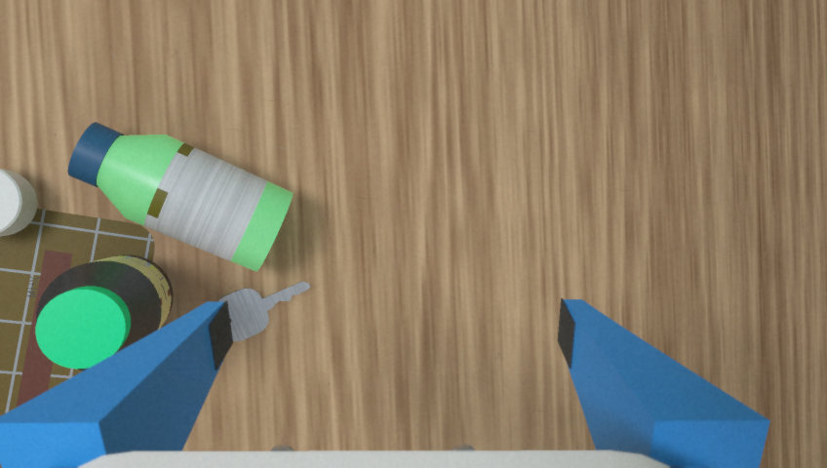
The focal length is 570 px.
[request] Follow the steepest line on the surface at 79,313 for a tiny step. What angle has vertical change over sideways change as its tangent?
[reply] 0 deg
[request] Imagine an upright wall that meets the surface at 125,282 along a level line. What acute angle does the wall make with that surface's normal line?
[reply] 63 deg
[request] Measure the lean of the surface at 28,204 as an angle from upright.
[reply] 0 deg
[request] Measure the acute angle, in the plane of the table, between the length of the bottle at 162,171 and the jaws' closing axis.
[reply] 25 deg
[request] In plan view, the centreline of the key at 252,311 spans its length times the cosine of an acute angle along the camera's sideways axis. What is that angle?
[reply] 22 deg
